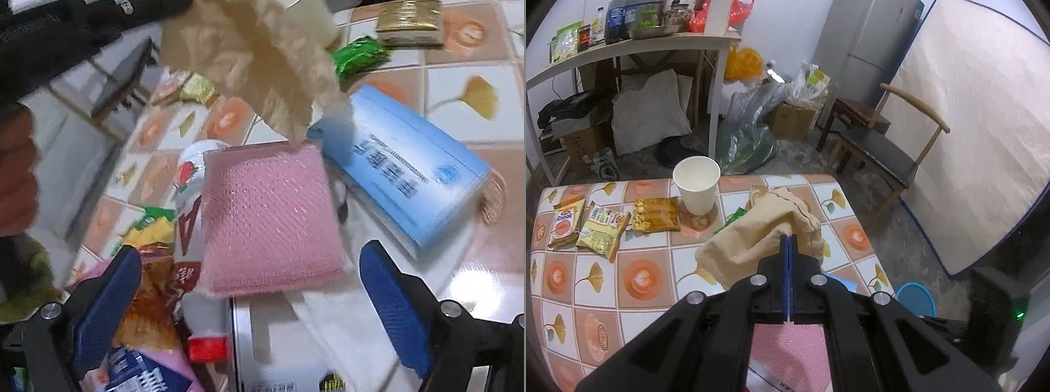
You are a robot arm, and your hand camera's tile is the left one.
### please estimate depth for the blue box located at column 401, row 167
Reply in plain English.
From the lens, the blue box located at column 401, row 167 is about 17.6 cm away.

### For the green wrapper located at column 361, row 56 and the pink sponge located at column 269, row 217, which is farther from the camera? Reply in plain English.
Of the green wrapper located at column 361, row 56 and the pink sponge located at column 269, row 217, the one sitting further away is the green wrapper.

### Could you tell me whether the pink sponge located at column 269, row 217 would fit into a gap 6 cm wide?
no

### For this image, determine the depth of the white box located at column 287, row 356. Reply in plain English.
The white box located at column 287, row 356 lies at roughly 15.7 cm from the camera.

